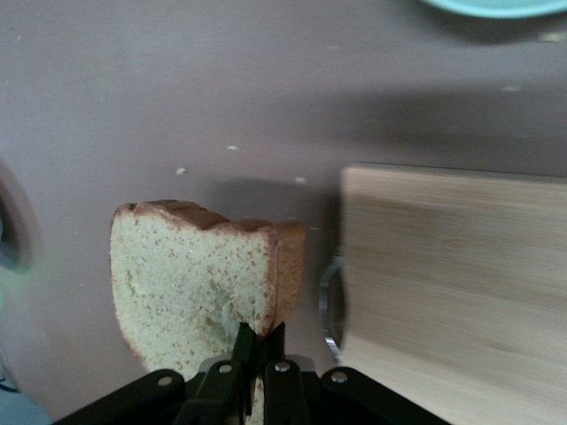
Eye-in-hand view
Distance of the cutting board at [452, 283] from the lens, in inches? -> About 8.5 inches
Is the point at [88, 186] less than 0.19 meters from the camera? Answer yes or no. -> No
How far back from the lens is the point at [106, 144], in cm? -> About 35.7 centimeters
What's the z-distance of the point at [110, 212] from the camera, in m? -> About 0.398 meters
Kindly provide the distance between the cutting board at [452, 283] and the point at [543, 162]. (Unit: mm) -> About 86 millimeters
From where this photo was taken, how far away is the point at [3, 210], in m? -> About 0.545 meters
